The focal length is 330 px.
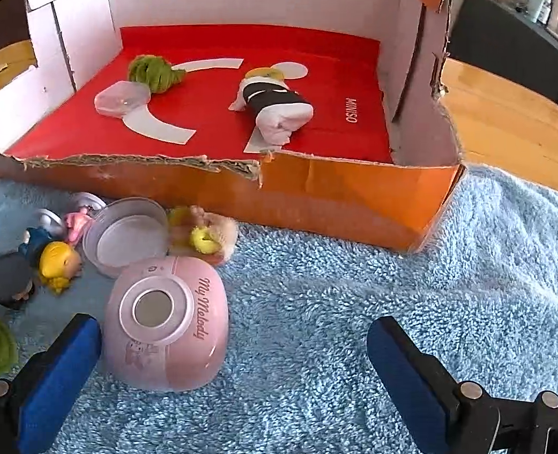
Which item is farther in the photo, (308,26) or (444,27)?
(308,26)

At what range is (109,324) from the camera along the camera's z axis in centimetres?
9.7

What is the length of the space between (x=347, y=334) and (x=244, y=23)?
26.7cm

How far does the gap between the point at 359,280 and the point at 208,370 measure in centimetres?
7.3

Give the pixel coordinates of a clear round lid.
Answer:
[128, 237]

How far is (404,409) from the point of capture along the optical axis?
8.0cm

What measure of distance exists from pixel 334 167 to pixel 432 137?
7.4 cm

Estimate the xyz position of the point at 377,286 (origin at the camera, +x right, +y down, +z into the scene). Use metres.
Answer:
(0.043, 0.025, 0.137)

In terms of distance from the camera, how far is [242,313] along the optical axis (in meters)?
0.126

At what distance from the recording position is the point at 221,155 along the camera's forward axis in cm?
17.7

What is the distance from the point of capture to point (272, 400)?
10.6 cm

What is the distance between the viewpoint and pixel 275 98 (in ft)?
0.587

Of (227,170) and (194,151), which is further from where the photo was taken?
(194,151)

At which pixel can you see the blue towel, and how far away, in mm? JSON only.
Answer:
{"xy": [342, 366], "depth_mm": 115}

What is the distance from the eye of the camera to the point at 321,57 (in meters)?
0.268

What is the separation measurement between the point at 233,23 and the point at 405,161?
0.660 feet

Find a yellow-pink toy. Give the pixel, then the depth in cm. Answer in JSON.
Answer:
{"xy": [203, 234], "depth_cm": 12.7}

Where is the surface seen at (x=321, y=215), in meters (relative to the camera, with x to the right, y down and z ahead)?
(0.017, -0.005, 0.133)

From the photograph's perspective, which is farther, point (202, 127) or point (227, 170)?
point (202, 127)

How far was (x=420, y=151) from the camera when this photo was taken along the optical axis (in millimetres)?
156

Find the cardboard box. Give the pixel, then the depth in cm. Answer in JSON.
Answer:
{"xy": [342, 194], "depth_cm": 11.6}
